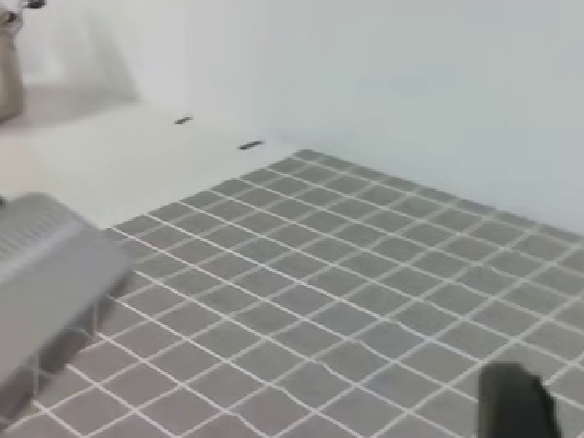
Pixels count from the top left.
In the real scene, the spot at pixel (x=331, y=377) and the spot at pixel (x=171, y=301) are separated by 173 millimeters, point to point.
In the real scene, the spot at pixel (x=63, y=180) and the spot at pixel (x=28, y=74) are separated by 475 millimeters, point to point.
In the real scene, the spot at pixel (x=147, y=236) and the spot at pixel (x=158, y=191) are separated by 123 millimeters, point to point.
For the spot at pixel (x=331, y=377) versus the spot at pixel (x=80, y=188), closer to the camera is the spot at pixel (x=331, y=377).
Relative to the camera, the spot at pixel (x=63, y=180) is deeper than the spot at pixel (x=147, y=236) by 170 millimeters.
